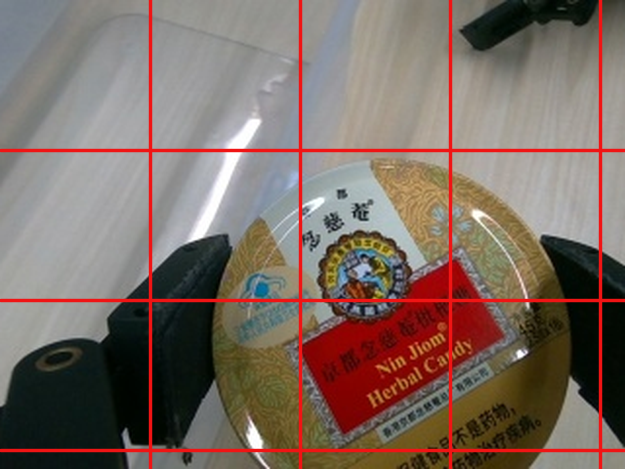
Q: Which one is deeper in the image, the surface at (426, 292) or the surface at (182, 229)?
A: the surface at (182, 229)
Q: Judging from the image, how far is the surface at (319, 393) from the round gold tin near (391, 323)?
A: 18 millimeters
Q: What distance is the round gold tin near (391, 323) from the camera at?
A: 77 millimeters
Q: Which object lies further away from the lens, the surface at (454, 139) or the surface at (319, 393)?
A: the surface at (454, 139)
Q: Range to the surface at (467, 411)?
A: 74 millimeters
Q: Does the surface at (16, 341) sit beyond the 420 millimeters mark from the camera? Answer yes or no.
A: no
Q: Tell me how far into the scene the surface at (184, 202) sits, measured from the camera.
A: 253 millimeters
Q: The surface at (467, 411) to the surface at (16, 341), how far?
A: 240 millimeters
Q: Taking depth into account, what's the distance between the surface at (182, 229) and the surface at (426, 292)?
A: 195 millimeters
